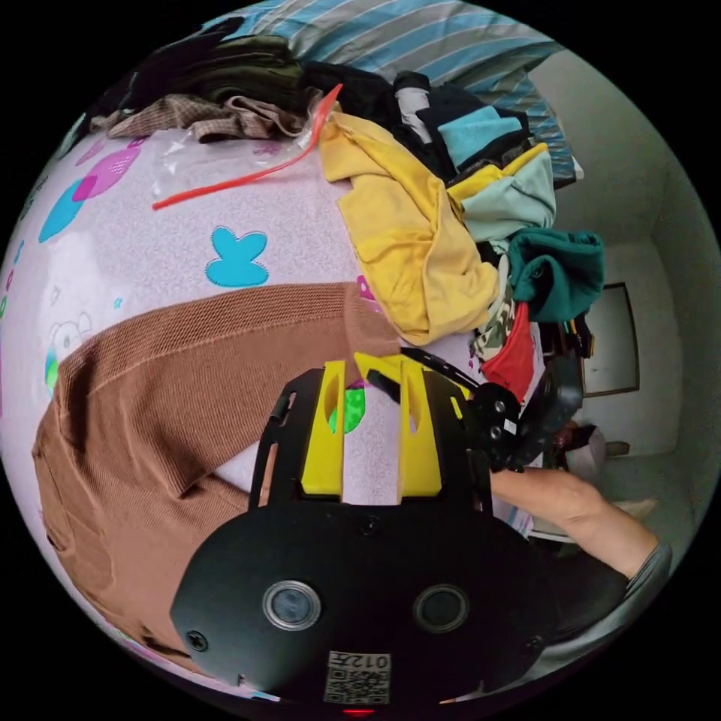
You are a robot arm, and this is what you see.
From the viewpoint of this photo, the spot at pixel (340, 248) is 297 mm away.
By my estimate, the brown ribbed knit sweater at (188, 375) is 175 mm from the camera.
The lilac printed sheet at (285, 218) and the brown ribbed knit sweater at (188, 375) are 244 mm apart.
The lilac printed sheet at (285, 218) sits 248 mm from the camera.
By my estimate, the spot at pixel (231, 216) is 206 mm from the camera.
